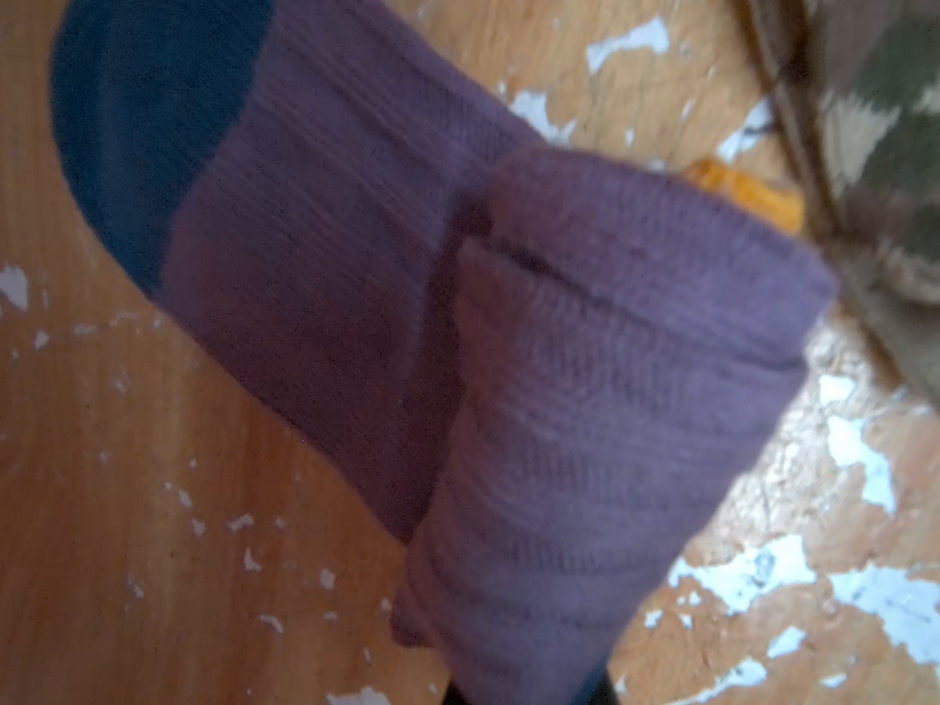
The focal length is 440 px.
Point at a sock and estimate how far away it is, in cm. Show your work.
Position in the image: (282, 149)
Endpoints: (184, 327), (444, 60)
Size in the image = √((444 − 184)² + (327 − 60)²) = 373 px
True size ≈ 8.0 cm
Distance = focal length × true size ÷ size in the image = 440 × 8.0 ÷ 373 = 9.4 cm
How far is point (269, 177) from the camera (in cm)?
8.9
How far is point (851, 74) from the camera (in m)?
0.067
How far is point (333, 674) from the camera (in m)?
0.125
